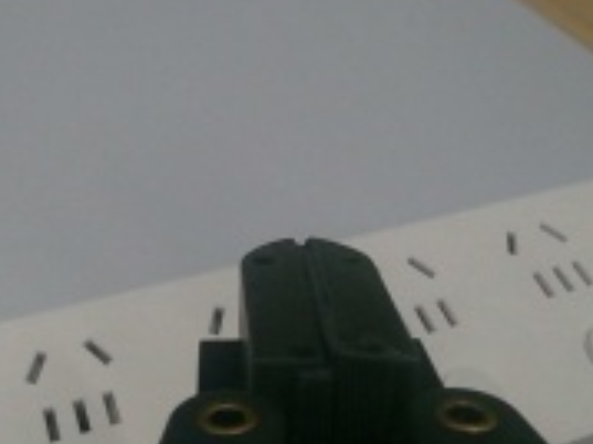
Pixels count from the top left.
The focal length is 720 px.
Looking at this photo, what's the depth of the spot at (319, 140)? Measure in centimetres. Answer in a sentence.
The spot at (319, 140) lies at roughly 26.2 centimetres from the camera.
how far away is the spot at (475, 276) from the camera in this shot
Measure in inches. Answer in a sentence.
The camera sees the spot at (475, 276) at a depth of 7.5 inches.
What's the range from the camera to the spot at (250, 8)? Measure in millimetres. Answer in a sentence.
In this image, the depth of the spot at (250, 8) is roughly 307 millimetres.
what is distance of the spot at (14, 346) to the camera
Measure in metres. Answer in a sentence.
Measured from the camera, the spot at (14, 346) is 0.154 metres away.
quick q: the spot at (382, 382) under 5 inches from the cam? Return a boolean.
True
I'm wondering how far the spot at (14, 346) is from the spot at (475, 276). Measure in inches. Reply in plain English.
Straight-line distance, the spot at (475, 276) to the spot at (14, 346): 4.5 inches.
